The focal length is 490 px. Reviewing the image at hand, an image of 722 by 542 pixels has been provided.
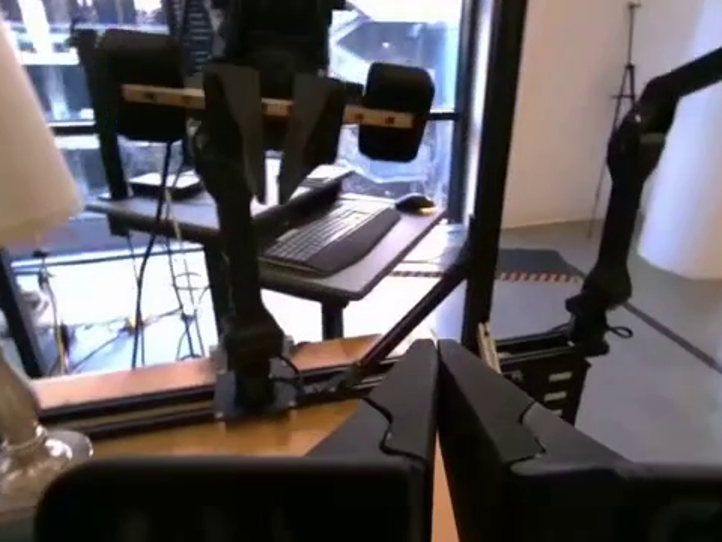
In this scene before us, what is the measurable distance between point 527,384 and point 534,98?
3.194m

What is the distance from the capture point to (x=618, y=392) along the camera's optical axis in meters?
2.176

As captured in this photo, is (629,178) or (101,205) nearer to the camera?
(629,178)

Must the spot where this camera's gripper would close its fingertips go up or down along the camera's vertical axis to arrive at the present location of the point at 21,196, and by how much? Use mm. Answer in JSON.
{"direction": "up", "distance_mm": 88}

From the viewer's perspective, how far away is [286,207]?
1.285m

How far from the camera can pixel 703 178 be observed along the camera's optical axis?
9.877ft

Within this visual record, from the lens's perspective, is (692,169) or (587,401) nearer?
(587,401)

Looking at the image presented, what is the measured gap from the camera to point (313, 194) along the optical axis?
139.9 cm

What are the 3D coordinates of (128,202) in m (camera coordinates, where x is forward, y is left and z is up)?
(1.294, 0.602, 0.178)

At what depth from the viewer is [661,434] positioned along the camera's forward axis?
1922mm

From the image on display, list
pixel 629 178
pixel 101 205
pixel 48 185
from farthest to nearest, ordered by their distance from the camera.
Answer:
pixel 101 205 > pixel 629 178 > pixel 48 185

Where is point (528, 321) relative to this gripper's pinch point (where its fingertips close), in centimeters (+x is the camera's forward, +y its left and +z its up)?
(254.3, -91.6, -25.9)

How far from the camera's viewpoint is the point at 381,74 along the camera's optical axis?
0.968 ft

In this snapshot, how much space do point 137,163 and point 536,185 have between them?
3.207 meters

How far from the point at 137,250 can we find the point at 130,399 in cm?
277.4

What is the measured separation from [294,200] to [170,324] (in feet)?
5.299

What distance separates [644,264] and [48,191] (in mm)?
3786

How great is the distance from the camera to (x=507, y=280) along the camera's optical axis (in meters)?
3.123

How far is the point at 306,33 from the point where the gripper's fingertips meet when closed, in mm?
256

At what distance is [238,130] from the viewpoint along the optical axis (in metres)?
0.301

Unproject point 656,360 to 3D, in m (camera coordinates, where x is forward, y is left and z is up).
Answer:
(2.391, -1.510, -0.457)

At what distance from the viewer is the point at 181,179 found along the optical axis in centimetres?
132.0

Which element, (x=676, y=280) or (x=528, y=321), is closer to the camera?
(x=528, y=321)

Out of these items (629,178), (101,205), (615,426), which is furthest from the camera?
(615,426)

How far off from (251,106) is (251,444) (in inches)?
22.31

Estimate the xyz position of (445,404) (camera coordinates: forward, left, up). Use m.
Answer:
(0.086, -0.015, -0.024)

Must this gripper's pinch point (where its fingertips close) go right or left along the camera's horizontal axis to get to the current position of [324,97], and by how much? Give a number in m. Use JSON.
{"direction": "left", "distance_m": 0.037}
